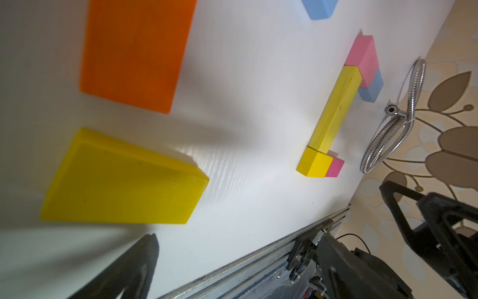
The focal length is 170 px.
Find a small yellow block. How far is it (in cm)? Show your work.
Location: (314, 164)
Endpoints: (309, 177), (320, 152)
Size in pixels = √((320 − 309)² + (177 − 152)²) = 27 px
True size ≈ 3.0 cm
Depth = focal length × true size ÷ size in pixels = 170 × 3.0 ÷ 27 = 18.9 cm
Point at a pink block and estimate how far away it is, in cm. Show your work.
Location: (337, 163)
Endpoints: (331, 176), (339, 159)
Size in pixels = √((339 − 331)² + (176 − 159)²) = 19 px
True size ≈ 2.8 cm
Depth = focal length × true size ÷ size in pixels = 170 × 2.8 ÷ 19 = 25.1 cm
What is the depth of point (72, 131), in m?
0.06
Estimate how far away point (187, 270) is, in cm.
14.0
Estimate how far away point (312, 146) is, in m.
0.19
